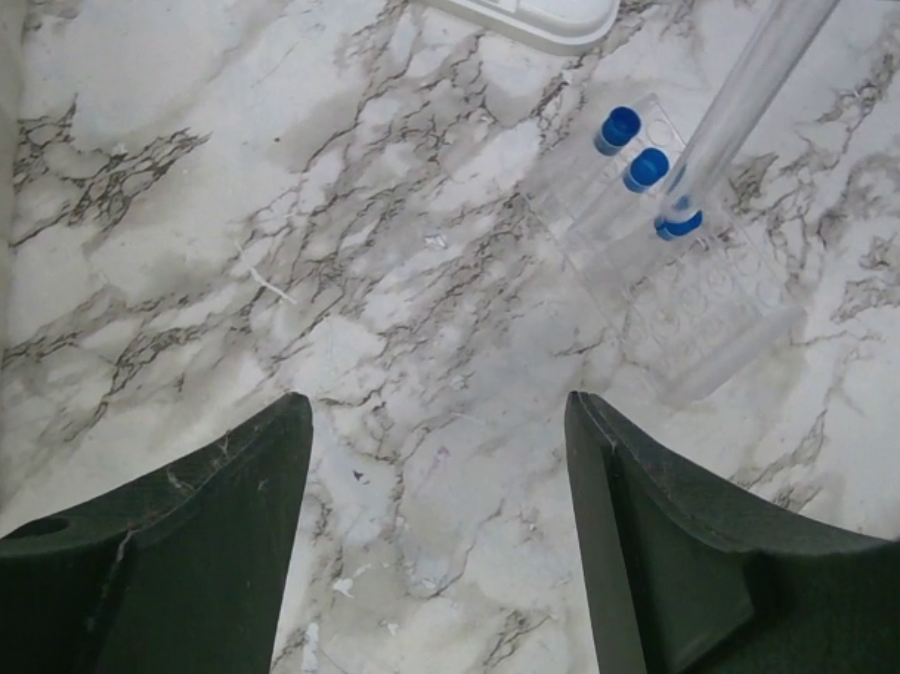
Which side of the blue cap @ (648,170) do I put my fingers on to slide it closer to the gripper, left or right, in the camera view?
right

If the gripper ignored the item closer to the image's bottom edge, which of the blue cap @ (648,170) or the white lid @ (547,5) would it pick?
the white lid

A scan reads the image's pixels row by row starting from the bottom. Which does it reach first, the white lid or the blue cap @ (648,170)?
the blue cap

